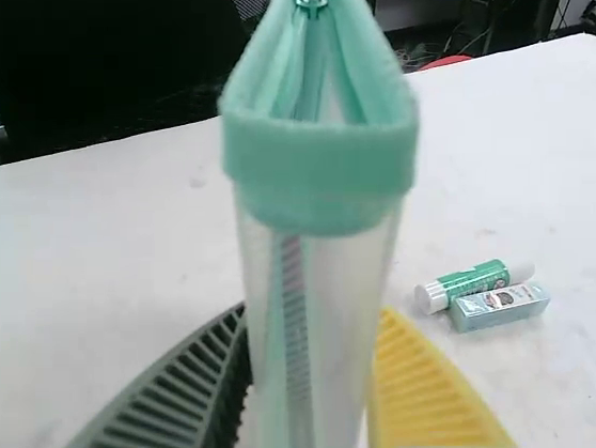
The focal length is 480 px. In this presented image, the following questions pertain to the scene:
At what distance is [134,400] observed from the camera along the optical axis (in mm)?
91

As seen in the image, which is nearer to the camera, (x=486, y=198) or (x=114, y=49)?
(x=486, y=198)

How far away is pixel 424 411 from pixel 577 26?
273.9cm

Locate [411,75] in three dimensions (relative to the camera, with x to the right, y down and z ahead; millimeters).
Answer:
(135, -177, 578)

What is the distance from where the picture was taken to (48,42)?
0.589m

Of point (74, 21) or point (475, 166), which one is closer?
point (475, 166)

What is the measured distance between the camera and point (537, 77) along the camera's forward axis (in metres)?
0.571

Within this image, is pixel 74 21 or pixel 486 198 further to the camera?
pixel 74 21

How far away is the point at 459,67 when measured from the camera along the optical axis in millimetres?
592

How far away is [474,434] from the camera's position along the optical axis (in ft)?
0.282

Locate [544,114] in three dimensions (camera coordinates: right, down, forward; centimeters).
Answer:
(25.4, -11.3, 50.5)

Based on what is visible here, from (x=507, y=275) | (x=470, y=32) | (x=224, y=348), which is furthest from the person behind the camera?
(x=470, y=32)

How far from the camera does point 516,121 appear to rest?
49.5 centimetres

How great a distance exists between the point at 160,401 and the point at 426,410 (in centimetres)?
5.1

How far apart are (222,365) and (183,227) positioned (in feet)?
0.936

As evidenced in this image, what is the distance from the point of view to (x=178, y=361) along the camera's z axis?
10.3cm

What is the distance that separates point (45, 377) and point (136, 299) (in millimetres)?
70

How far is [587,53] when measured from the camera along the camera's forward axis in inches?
24.65

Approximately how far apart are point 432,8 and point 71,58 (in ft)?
7.244

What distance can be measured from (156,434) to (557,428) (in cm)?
24.4

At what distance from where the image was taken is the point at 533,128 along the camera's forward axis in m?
0.484

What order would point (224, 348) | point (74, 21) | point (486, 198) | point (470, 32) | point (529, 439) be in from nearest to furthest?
point (224, 348) → point (529, 439) → point (486, 198) → point (74, 21) → point (470, 32)

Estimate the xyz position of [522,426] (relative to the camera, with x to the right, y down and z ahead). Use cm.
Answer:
(11.8, 10.6, 25.6)
